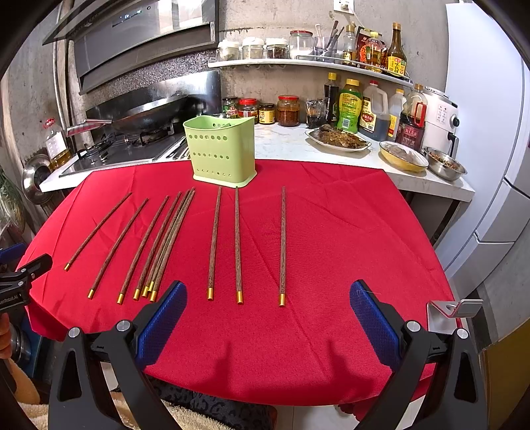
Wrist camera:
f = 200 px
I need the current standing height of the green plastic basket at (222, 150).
~12.9 cm.

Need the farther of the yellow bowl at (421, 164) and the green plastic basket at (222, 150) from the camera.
The yellow bowl.

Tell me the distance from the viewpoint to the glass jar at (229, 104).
~73.4 cm.

